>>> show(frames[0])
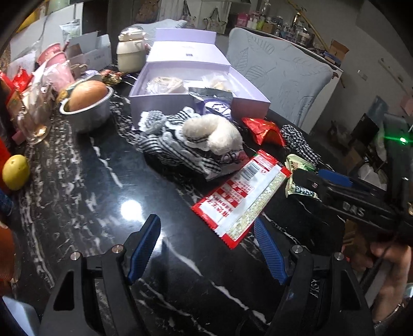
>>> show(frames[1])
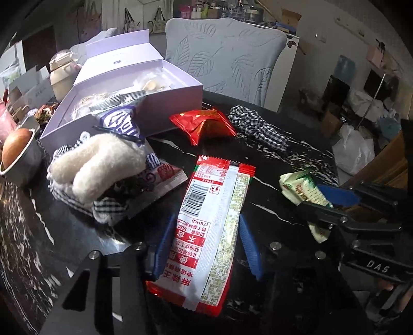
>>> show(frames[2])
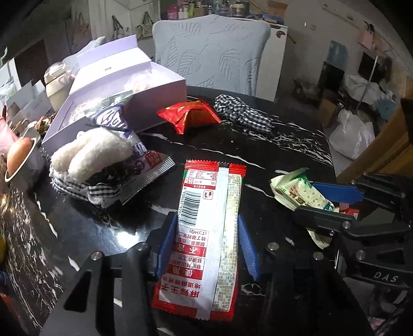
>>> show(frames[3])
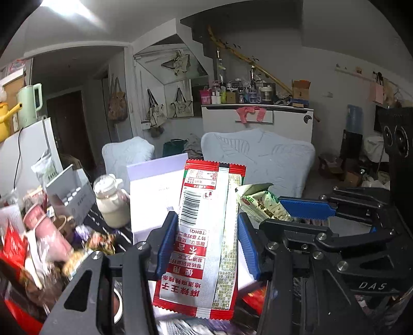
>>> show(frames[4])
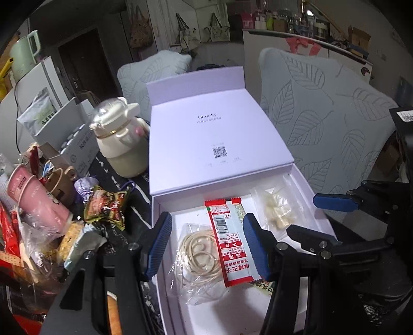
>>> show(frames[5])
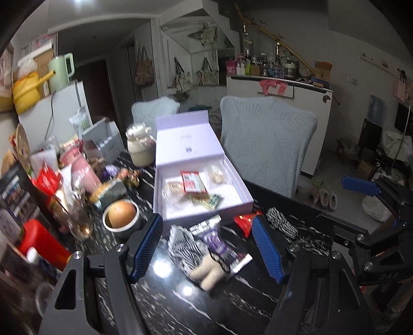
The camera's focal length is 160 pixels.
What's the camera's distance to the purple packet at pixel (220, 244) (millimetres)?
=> 264
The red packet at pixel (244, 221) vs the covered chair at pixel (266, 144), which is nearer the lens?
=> red packet
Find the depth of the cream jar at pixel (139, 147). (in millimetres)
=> 525
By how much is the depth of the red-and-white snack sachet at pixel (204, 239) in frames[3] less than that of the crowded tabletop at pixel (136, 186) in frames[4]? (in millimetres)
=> 200
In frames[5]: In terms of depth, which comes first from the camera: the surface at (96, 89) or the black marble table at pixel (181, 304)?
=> black marble table at pixel (181, 304)
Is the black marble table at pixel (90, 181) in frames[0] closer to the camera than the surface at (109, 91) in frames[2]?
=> Yes.
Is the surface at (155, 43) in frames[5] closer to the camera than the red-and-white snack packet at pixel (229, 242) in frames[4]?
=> No.
